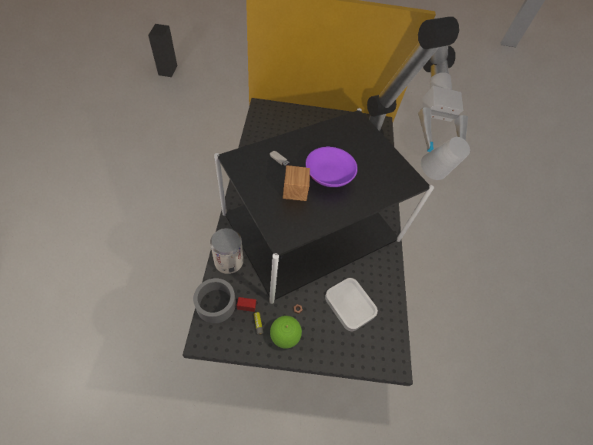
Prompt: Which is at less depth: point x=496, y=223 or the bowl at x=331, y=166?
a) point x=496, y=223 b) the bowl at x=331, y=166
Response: b

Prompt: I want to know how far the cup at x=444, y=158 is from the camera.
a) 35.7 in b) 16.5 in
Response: a

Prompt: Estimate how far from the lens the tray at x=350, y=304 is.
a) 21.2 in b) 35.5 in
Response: b

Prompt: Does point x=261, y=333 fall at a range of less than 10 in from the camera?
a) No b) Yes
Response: a

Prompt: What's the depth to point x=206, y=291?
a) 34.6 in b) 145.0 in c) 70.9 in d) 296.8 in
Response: a

